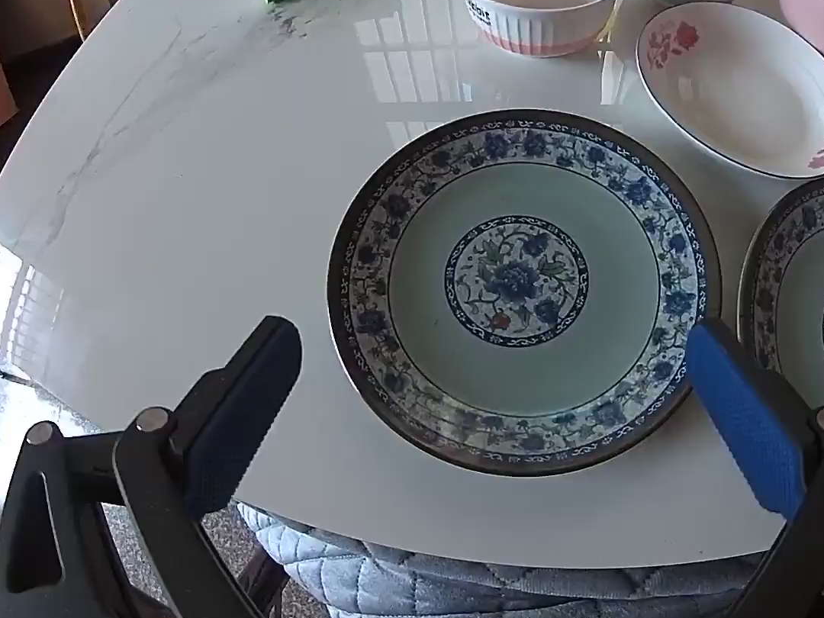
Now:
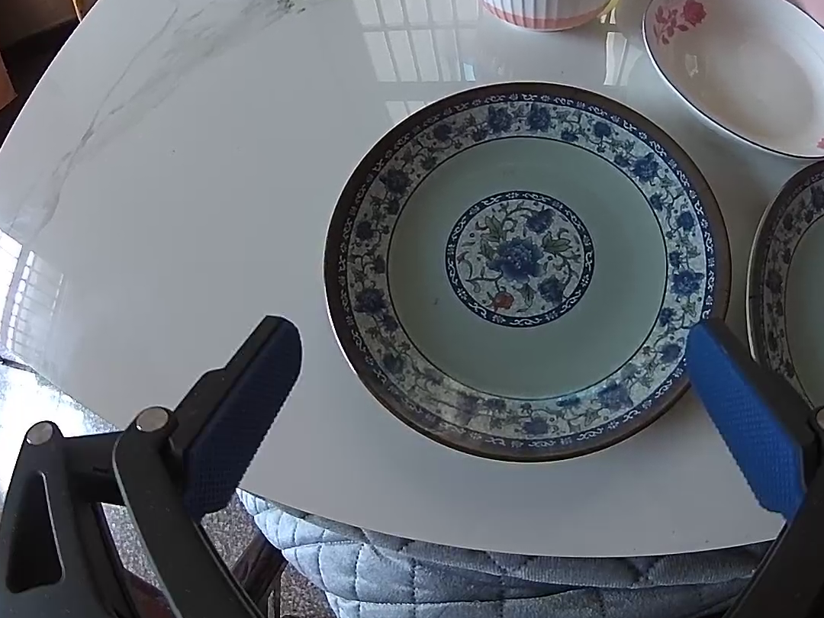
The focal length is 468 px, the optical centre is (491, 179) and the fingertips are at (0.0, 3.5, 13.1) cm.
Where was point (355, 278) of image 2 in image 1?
[357, 300]
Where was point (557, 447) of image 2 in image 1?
[553, 462]
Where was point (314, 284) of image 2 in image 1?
[318, 303]
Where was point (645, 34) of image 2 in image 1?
[638, 60]
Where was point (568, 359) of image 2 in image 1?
[563, 378]
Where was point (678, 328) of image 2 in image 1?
[670, 347]
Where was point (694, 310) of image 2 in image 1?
[686, 329]
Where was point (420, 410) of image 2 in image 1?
[420, 427]
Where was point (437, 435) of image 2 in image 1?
[436, 450]
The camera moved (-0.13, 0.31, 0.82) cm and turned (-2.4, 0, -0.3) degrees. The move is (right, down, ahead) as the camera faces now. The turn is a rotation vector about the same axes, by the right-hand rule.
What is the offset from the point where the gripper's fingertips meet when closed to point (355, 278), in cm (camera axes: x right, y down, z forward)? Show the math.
In image 1: (357, 300)
Lens distortion: small
Without the rotation = (357, 300) rotated by (2.4, 0, 0.3) degrees = (358, 279)
Parallax in x = 358 - 355 = 3 px, too small to triangulate
Depth by eye ≈ 21.8 cm
Right of the camera ≈ -6.6 cm
Down from the camera ≈ 4.8 cm
Offset = (right, down, depth) - fingertips = (-6.6, 4.8, 21.8) - (0.0, 3.5, 13.1) = (-6.6, 1.3, 8.7) cm
Between the fingers? no
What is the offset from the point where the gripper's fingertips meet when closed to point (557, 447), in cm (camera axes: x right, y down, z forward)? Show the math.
In image 1: (553, 462)
Lens distortion: too large to triangulate
Depth by eye ≈ 16.9 cm
Right of the camera ≈ 2.7 cm
Down from the camera ≈ 11.0 cm
Offset = (right, down, depth) - fingertips = (2.7, 11.0, 16.9) - (0.0, 3.5, 13.1) = (2.7, 7.5, 3.8) cm
Between the fingers? no
